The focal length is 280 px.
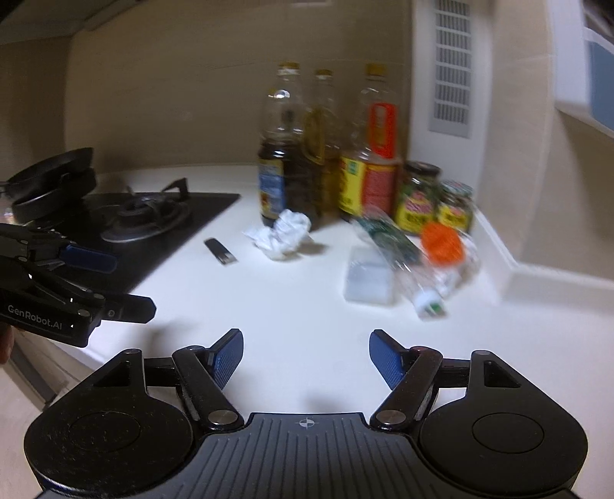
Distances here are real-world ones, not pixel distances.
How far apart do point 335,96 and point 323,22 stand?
0.228 m

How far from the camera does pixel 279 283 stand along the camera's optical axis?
371 millimetres

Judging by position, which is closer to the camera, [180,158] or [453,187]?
[453,187]

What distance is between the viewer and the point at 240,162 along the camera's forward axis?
2.346ft

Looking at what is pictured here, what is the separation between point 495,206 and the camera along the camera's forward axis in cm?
37.4

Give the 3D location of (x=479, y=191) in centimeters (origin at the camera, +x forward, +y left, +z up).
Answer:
(45.5, -33.0, 13.4)

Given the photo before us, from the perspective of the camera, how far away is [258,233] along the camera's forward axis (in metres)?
0.421

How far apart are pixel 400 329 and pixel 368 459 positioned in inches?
10.63

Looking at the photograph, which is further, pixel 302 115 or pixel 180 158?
pixel 180 158

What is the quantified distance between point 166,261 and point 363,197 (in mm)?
344

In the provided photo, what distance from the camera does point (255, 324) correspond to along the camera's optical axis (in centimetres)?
30.7

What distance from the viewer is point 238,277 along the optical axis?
38.1cm

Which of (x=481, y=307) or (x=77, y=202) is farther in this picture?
(x=77, y=202)

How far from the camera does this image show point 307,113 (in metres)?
0.402

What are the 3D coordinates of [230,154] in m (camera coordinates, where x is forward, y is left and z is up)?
(0.710, 0.193, 0.288)

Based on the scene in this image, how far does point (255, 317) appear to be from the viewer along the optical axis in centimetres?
31.6

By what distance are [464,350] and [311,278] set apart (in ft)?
0.694
